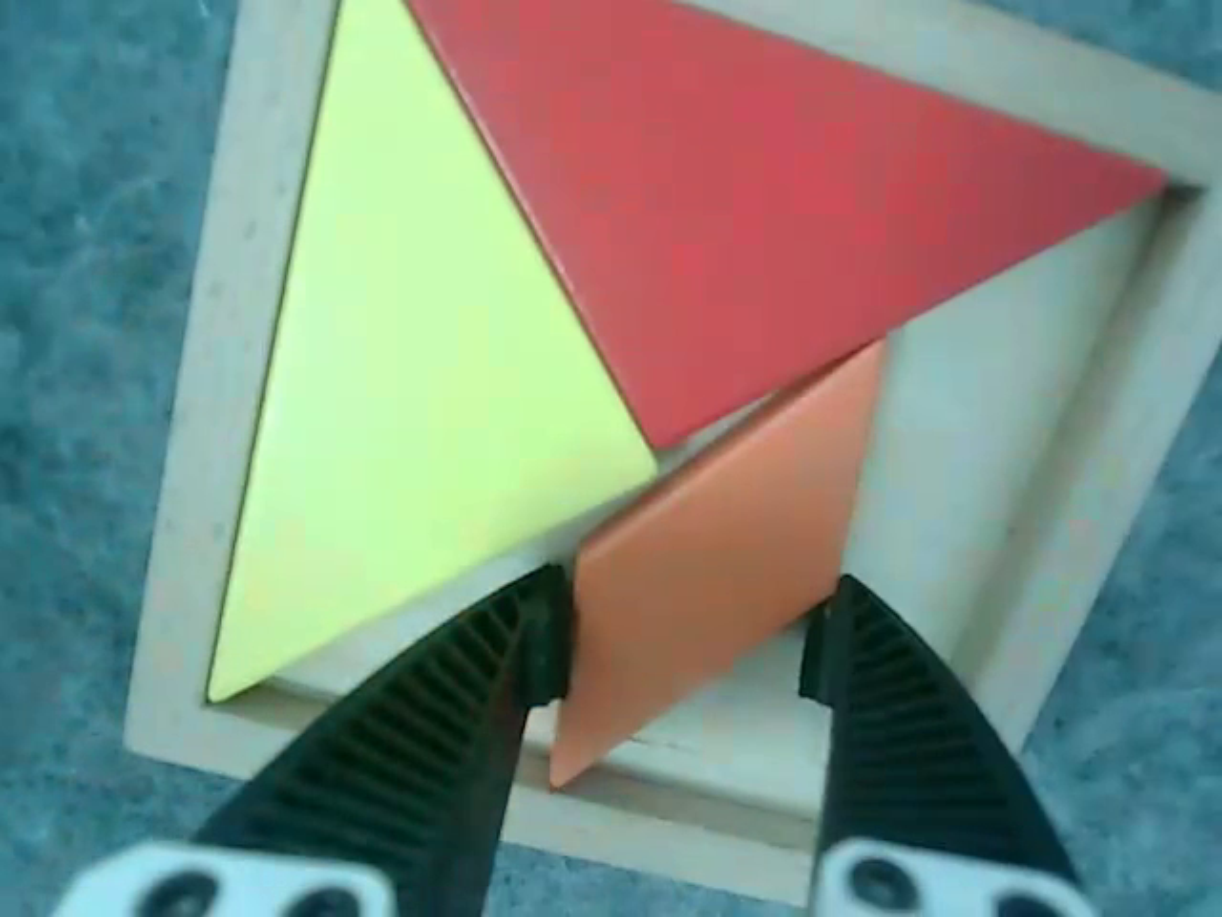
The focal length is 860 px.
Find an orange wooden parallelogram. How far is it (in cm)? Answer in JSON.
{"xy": [716, 554], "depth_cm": 11.5}
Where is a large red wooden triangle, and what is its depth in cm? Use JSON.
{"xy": [764, 213], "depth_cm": 10.6}
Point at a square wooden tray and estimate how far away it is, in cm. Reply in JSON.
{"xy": [182, 518], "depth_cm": 11.5}
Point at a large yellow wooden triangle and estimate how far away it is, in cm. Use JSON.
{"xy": [422, 383], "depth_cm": 11.2}
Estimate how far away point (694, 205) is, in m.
0.10
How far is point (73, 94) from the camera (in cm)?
10.3
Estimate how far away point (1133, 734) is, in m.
0.13
